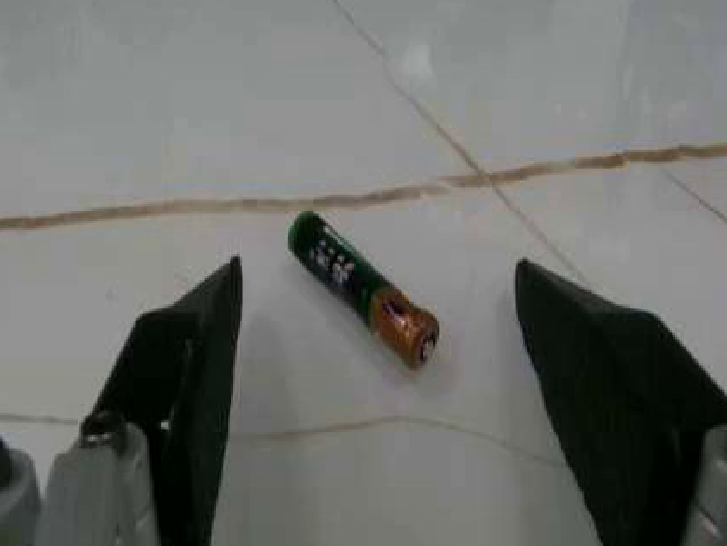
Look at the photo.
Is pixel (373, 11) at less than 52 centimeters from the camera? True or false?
true
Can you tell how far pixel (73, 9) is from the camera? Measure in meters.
approximately 0.238 meters
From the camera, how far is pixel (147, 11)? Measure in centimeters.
approximately 23.2 centimeters
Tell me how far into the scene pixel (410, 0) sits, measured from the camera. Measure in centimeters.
approximately 22.2 centimeters
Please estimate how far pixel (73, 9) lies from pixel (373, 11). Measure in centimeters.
approximately 13.2 centimeters
